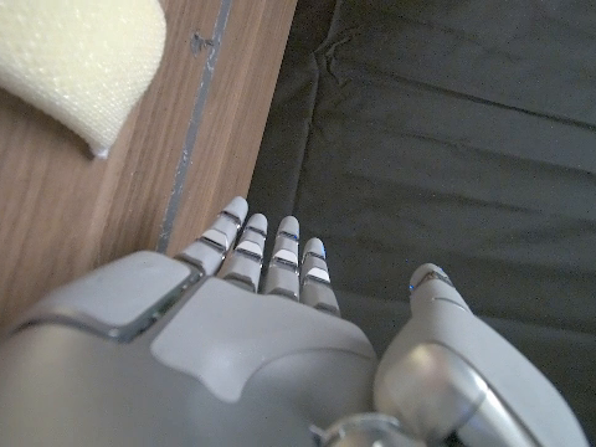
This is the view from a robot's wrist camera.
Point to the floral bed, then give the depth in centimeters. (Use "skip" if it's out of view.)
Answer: skip
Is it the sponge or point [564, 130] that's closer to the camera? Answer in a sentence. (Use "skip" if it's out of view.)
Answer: The sponge is in front.
